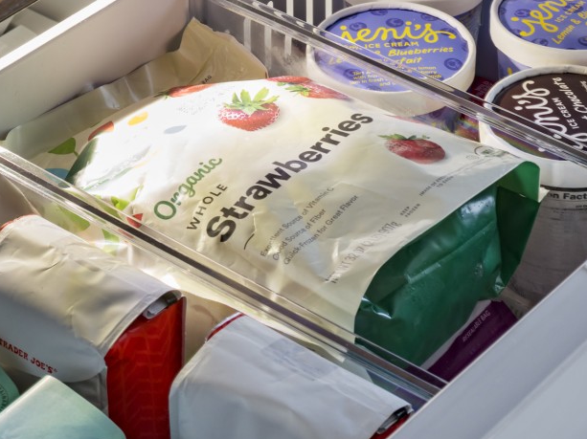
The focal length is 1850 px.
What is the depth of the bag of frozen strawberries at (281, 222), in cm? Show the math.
Opposite edges: (133, 108), (501, 292)
Physical span ≈ 19.4 cm
Span in pixels = √((501 − 133)² + (292 − 108)²) = 411 px
Depth = focal length × physical span ÷ span in pixels = 1850 × 19.4 ÷ 411 = 87.3 cm
